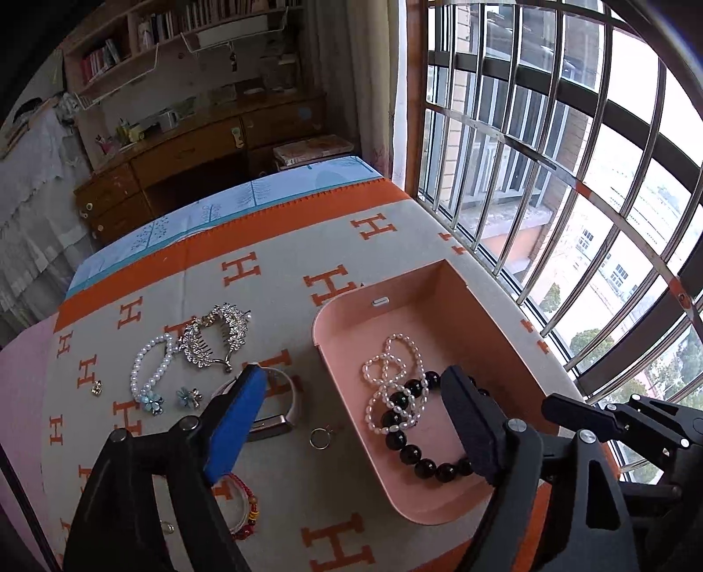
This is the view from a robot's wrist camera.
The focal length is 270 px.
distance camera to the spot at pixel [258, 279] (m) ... 0.291
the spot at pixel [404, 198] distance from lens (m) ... 0.380
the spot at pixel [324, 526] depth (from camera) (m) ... 0.140
